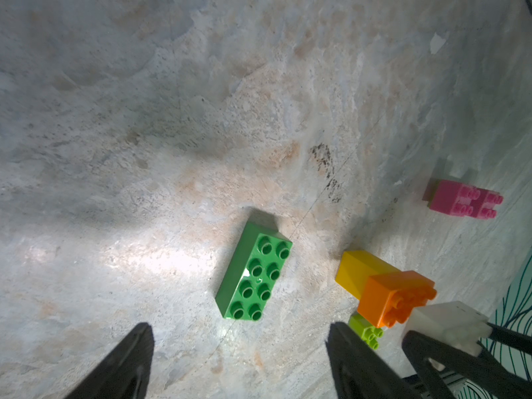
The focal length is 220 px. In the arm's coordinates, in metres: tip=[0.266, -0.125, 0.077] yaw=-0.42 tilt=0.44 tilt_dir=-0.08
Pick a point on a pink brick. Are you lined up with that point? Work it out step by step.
Pink brick: pixel (454, 196)
Going straight down, the gripper lands at: (199, 250)
Offset right in the image: about 0.255 m
Offset up in the image: about 0.013 m
Image right, in the arm's axes = (cos(yaw), sin(yaw)) = (cos(-0.42), sin(-0.42)) = (0.913, -0.408)
Image up, in the arm's axes = (-sin(yaw), cos(yaw)) = (0.408, 0.913)
Move = offset right * image right + offset up * image up = 0.255 * (0.913, -0.408) + 0.013 * (0.408, 0.913) = (0.238, -0.092) m
Target = tip + move = (0.266, -0.125) + (0.238, -0.092) = (0.504, -0.217) m
Distance to move = sqrt(0.238^2 + (-0.092)^2) = 0.255 m
Lined up (within 0.02 m)? 0.255 >= 0.02, so no
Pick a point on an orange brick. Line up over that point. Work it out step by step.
Orange brick: pixel (400, 291)
Going straight down, the gripper lands at: (199, 250)
Offset right in the image: about 0.139 m
Offset up in the image: about -0.037 m
Image right, in the arm's axes = (cos(yaw), sin(yaw)) = (cos(-0.42), sin(-0.42)) = (0.913, -0.408)
Image up, in the arm's axes = (-sin(yaw), cos(yaw)) = (0.408, 0.913)
Move = offset right * image right + offset up * image up = 0.139 * (0.913, -0.408) + (-0.037) * (0.408, 0.913) = (0.112, -0.090) m
Target = tip + move = (0.266, -0.125) + (0.112, -0.090) = (0.378, -0.215) m
Distance to move = sqrt(0.112^2 + (-0.090)^2) = 0.144 m
Lined up before the move (within 0.02 m)? 0.144 >= 0.02, so no
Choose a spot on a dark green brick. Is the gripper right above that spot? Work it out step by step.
Dark green brick: pixel (263, 250)
Going straight down, the gripper lands at: (199, 250)
Offset right in the image: about 0.039 m
Offset up in the image: about 0.001 m
Image right, in the arm's axes = (cos(yaw), sin(yaw)) = (cos(-0.42), sin(-0.42)) = (0.913, -0.408)
Image up, in the arm's axes = (-sin(yaw), cos(yaw)) = (0.408, 0.913)
Move = offset right * image right + offset up * image up = 0.039 * (0.913, -0.408) + 0.001 * (0.408, 0.913) = (0.036, -0.015) m
Target = tip + move = (0.266, -0.125) + (0.036, -0.015) = (0.302, -0.140) m
Distance to move = sqrt(0.036^2 + (-0.015)^2) = 0.039 m
Lined up (within 0.02 m)? 0.039 >= 0.02, so no
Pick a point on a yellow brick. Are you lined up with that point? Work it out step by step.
Yellow brick: pixel (360, 265)
Going straight down, the gripper lands at: (199, 250)
Offset right in the image: about 0.143 m
Offset up in the image: about -0.037 m
Image right, in the arm's axes = (cos(yaw), sin(yaw)) = (cos(-0.42), sin(-0.42)) = (0.913, -0.408)
Image up, in the arm's axes = (-sin(yaw), cos(yaw)) = (0.408, 0.913)
Move = offset right * image right + offset up * image up = 0.143 * (0.913, -0.408) + (-0.037) * (0.408, 0.913) = (0.115, -0.092) m
Target = tip + move = (0.266, -0.125) + (0.115, -0.092) = (0.381, -0.217) m
Distance to move = sqrt(0.115^2 + (-0.092)^2) = 0.147 m
Lined up (within 0.02 m)? 0.147 >= 0.02, so no
